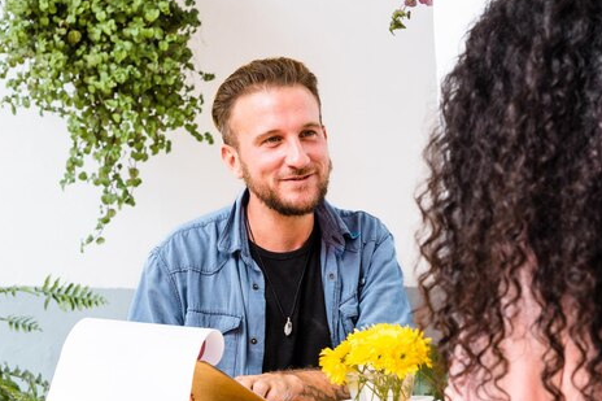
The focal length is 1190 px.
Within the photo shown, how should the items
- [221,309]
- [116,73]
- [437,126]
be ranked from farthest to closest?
1. [116,73]
2. [221,309]
3. [437,126]

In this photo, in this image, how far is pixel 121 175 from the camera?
3.84 m

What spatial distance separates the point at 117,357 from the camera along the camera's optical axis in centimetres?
198

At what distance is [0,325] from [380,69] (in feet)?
5.00

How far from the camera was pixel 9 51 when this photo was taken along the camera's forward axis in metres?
3.57

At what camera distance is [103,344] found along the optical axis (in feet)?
6.59

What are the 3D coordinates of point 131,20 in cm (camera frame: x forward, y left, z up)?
(355, 50, 54)

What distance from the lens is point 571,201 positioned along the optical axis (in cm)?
103

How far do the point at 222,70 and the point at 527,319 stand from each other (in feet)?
9.76

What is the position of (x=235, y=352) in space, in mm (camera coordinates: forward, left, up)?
(2658, 146, -339)

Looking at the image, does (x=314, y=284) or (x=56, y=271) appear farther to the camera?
(x=56, y=271)

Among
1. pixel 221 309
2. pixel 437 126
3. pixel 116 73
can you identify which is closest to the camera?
pixel 437 126

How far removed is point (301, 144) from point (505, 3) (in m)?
1.76

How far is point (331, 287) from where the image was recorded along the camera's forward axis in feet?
9.21

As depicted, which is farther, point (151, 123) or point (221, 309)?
point (151, 123)

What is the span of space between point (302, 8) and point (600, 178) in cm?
302

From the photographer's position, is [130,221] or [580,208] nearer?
[580,208]

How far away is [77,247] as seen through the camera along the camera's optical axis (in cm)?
395

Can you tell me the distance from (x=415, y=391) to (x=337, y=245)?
532mm

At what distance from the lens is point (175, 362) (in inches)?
75.4

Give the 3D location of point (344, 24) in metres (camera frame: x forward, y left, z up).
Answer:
(3.97, -0.15, 0.59)

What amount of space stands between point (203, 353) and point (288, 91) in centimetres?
100

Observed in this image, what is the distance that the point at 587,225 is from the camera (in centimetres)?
102
